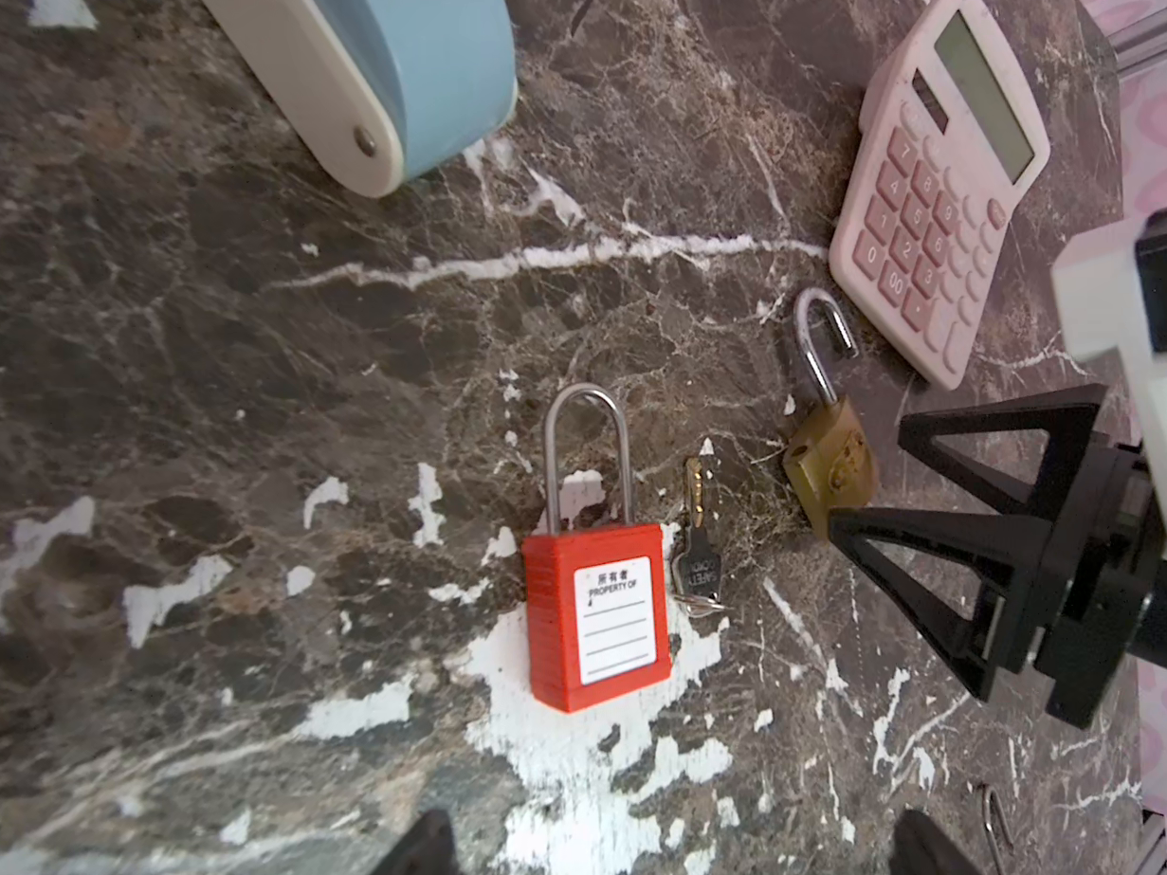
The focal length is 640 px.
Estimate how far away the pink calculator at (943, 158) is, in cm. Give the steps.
Physical span ≈ 15.3 cm
Opposite edges: (878, 327), (996, 24)
Apparent span = √((996 − 878)² + (327 − 24)²) = 325 px
Distance = focal length × physical span / apparent span = 640 × 15.3 / 325 = 30.1 cm
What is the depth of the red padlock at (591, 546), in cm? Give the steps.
Physical span ≈ 4.2 cm
Opposite edges: (522, 551), (663, 542)
Apparent span = √((663 − 522)² + (551 − 542)²) = 141 px
Distance = focal length × physical span / apparent span = 640 × 4.2 / 141 = 19.1 cm
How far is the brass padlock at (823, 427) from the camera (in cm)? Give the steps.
Physical span ≈ 8.7 cm
Opposite edges: (804, 290), (835, 508)
Apparent span = √((835 − 804)² + (508 − 290)²) = 220 px
Distance = focal length × physical span / apparent span = 640 × 8.7 / 220 = 25.3 cm
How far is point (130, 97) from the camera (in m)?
0.13
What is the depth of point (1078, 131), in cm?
52.5
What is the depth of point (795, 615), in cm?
26.9
